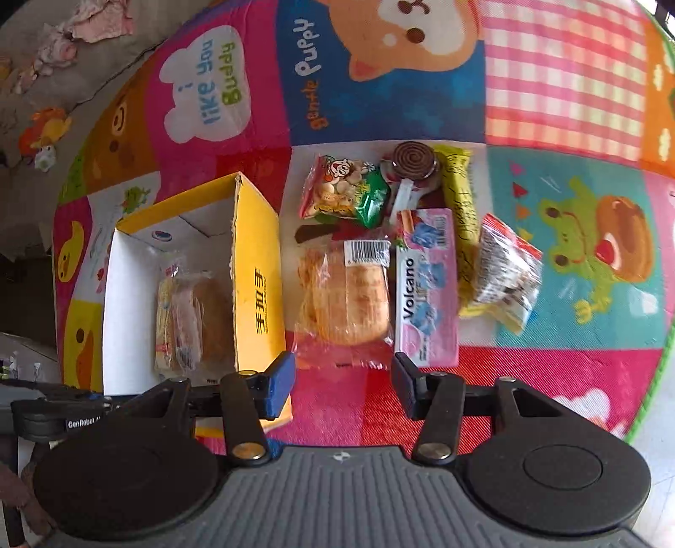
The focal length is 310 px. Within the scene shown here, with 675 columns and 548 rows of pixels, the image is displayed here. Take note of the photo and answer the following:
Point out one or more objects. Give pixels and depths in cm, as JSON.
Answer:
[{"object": "green-and-red snack bag", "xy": [342, 192], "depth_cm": 26.6}, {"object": "round swirl lollipop", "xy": [412, 160], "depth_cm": 26.1}, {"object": "yellow bar", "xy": [460, 211], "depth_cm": 23.3}, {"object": "crinkly red-and-white packet", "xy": [506, 270], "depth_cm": 20.3}, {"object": "pink Volcano pack", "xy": [428, 291], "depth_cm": 22.2}]

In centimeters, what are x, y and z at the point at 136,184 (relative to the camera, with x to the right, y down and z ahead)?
(-29.8, -14.4, 37.1)

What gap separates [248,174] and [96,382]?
1.080 ft

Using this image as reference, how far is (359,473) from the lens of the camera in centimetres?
5.1

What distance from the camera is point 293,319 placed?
264 millimetres

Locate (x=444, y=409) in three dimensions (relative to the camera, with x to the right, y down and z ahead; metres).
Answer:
(0.026, 0.032, 0.074)

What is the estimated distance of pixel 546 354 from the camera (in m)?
0.207

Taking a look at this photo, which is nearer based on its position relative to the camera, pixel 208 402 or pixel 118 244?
pixel 208 402

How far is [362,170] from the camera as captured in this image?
10.78 inches

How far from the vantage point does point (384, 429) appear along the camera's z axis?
225 mm

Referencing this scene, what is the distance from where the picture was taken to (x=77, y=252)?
427 millimetres

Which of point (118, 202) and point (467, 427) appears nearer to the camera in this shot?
point (467, 427)

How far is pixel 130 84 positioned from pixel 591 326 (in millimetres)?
627

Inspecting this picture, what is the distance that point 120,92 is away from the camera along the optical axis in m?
0.336

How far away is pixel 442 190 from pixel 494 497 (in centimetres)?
26.0

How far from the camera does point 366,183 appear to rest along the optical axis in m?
0.268

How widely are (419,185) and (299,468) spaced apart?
25.6cm

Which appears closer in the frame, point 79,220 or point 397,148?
point 397,148
